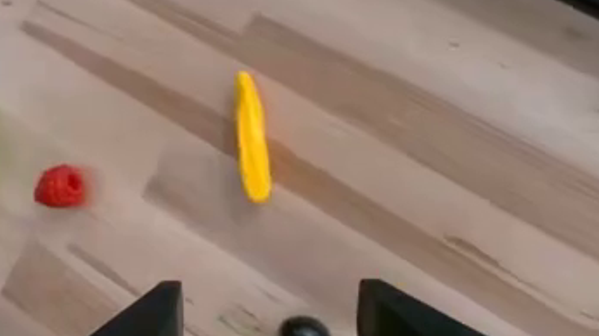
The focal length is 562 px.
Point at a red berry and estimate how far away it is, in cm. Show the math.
Pixel: (59, 187)
Edge pixels: (35, 186), (85, 186)
Size in the image = 85 − 35 = 50 px
True size ≈ 2.6 cm
Distance from the camera = focal length × true size ÷ size in the image = 562 × 2.6 ÷ 50 = 29.2 cm
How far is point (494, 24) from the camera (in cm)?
26.5
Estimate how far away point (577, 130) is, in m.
0.256
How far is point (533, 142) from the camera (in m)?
0.260
